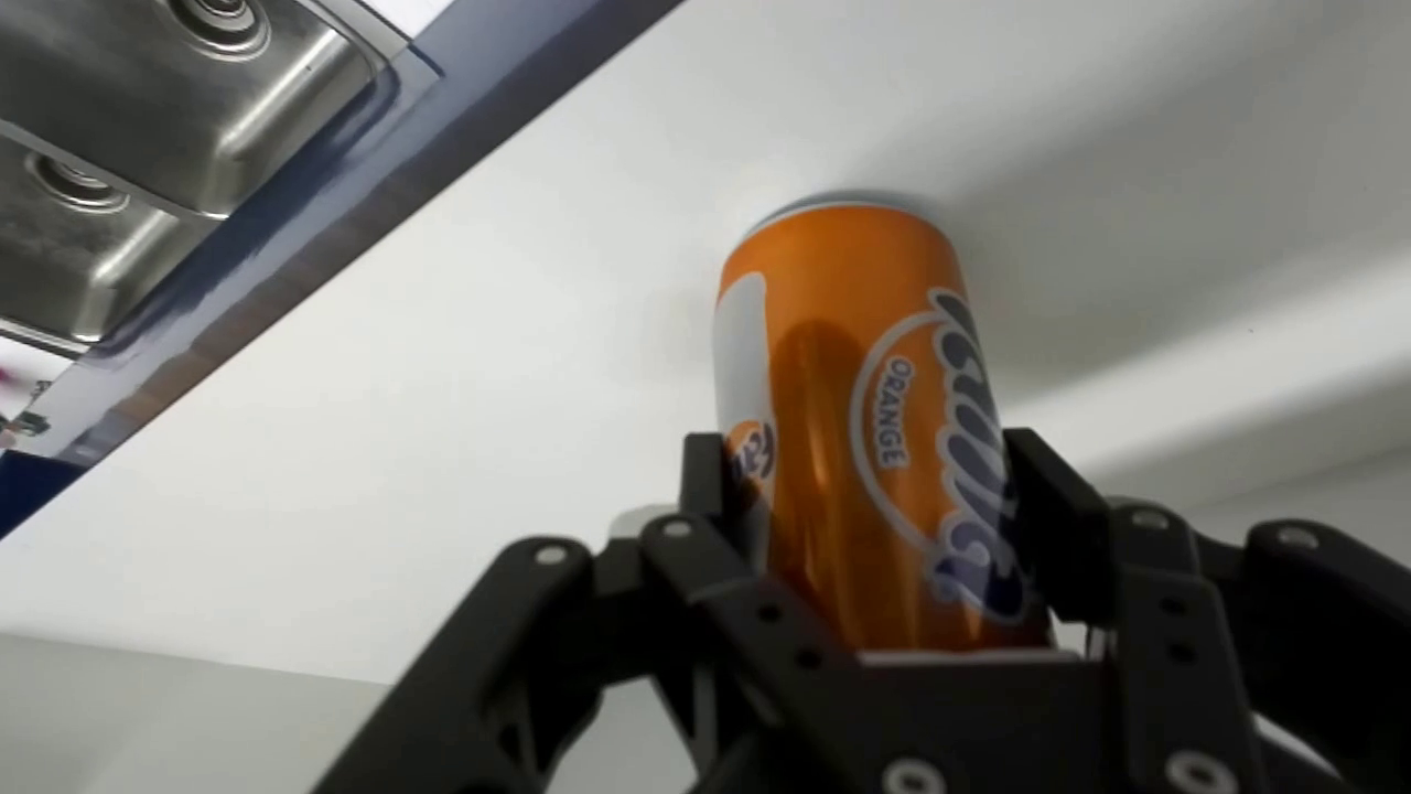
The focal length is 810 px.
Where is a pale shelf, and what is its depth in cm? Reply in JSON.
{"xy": [495, 441], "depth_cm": 24.1}
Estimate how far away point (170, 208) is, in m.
1.03
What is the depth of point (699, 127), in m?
0.15
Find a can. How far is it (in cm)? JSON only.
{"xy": [859, 298], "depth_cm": 14.8}
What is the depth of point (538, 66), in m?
0.15
